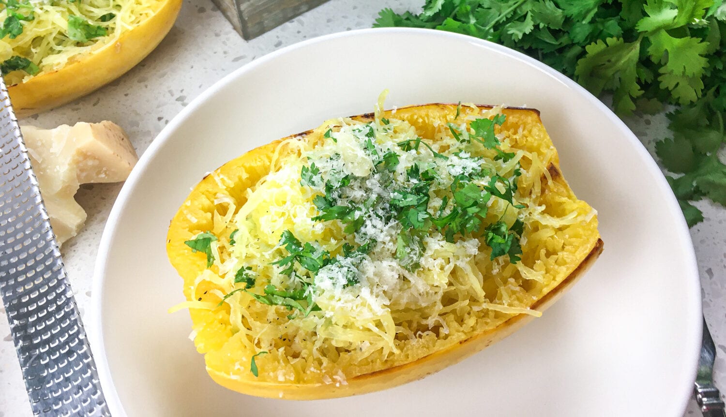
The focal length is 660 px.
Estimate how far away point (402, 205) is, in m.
0.27
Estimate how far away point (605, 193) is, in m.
0.30
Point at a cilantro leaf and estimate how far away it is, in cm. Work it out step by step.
Location: (612, 71)
Edge pixels: (597, 41), (632, 110)
Span in the image = √((632 − 597)² + (110 − 41)²) = 77 px
Actual span ≈ 4.0 cm
Depth = focal length × actual span ÷ span in the image = 660 × 4.0 ÷ 77 = 34.3 cm
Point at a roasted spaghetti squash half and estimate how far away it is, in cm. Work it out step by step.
Location: (377, 248)
Edge pixels: (174, 309), (581, 201)
Span in the image = √((581 − 174)² + (309 − 201)²) = 421 px
Actual span ≈ 17.4 cm
Depth = focal length × actual span ÷ span in the image = 660 × 17.4 ÷ 421 = 27.3 cm
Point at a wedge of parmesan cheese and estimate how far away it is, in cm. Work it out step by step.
Location: (75, 167)
Edge pixels: (48, 213), (107, 122)
Span in the image = √((107 − 48)² + (213 − 122)²) = 108 px
Actual span ≈ 5.6 cm
Depth = focal length × actual span ÷ span in the image = 660 × 5.6 ÷ 108 = 34.2 cm
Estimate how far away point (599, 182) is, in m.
0.31
